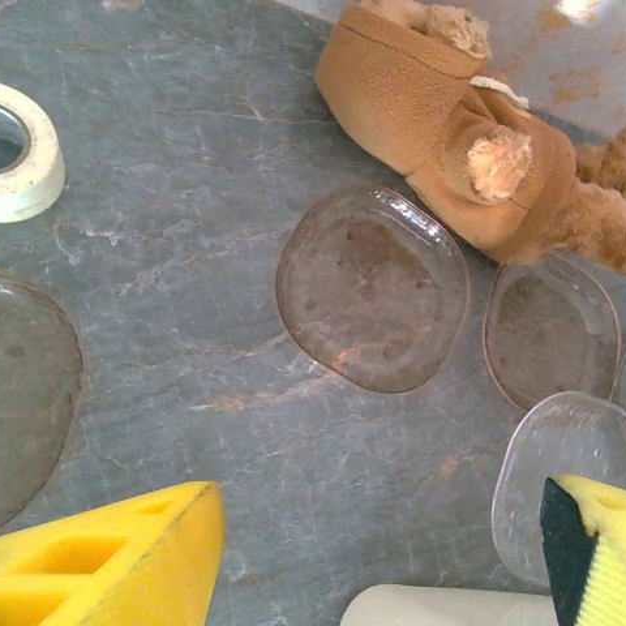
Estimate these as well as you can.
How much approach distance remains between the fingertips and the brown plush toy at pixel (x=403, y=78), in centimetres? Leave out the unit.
30
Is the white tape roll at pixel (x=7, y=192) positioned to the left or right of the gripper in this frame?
left
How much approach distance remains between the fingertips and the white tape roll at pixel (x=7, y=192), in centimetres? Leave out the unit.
19
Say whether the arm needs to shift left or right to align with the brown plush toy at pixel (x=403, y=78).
right
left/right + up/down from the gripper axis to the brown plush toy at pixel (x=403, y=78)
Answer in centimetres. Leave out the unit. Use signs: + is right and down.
[1, -7]
